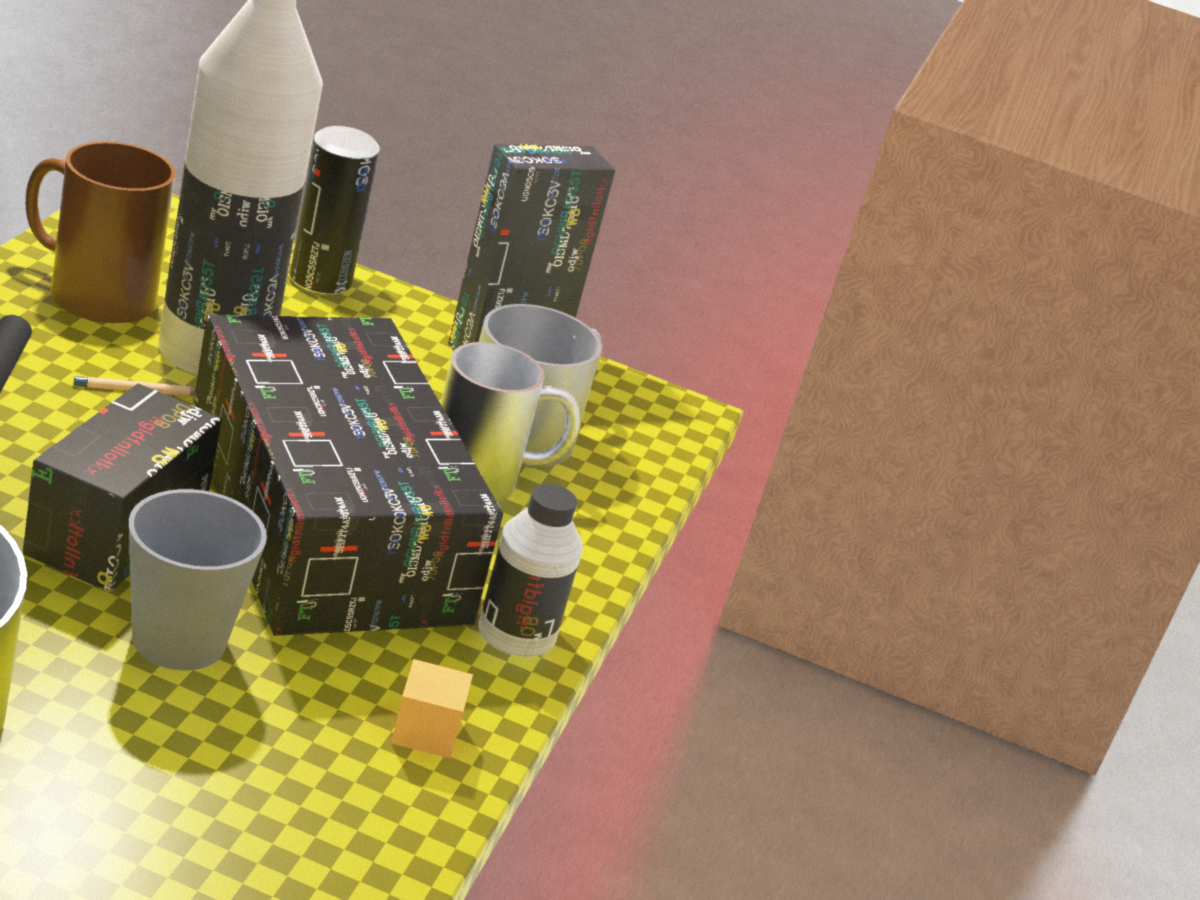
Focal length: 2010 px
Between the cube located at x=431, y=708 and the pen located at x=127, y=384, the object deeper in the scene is the pen.
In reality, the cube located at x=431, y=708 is 0.04 m wide.
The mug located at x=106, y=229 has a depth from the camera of 1.51 m.
